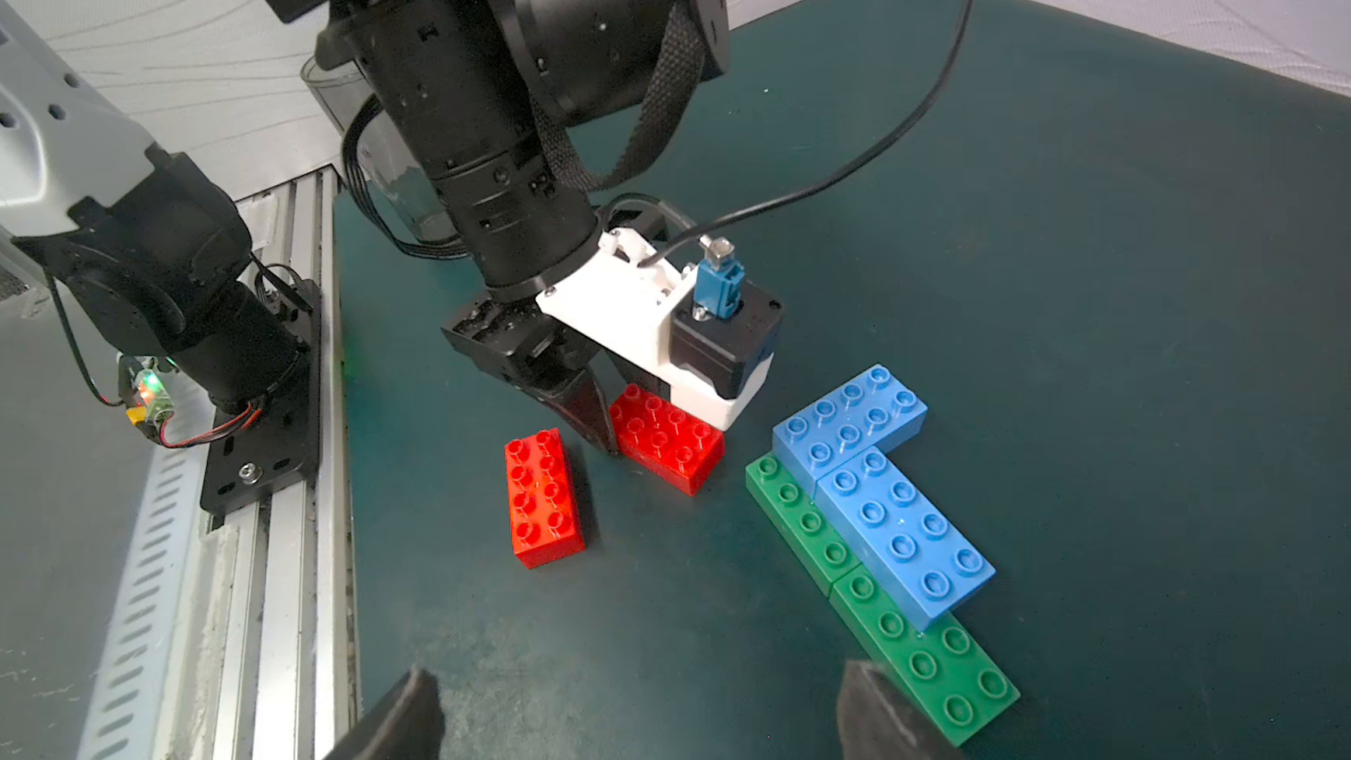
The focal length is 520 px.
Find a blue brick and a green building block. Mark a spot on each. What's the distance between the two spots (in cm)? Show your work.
Blue brick: pixel (918, 555), depth ≈ 21.2 cm
Green building block: pixel (953, 681), depth ≈ 20.5 cm
Difference in the image plane ≈ 4.5 cm
Depth difference = 21.2 − 20.5 = 0.7 cm
Straight-line distance = √(difference in the image plane² + depth difference²) = √(4.5² + 0.7²) = 4.6 cm
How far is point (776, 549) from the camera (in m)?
0.262
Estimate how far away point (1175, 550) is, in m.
0.233
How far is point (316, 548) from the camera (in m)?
0.314
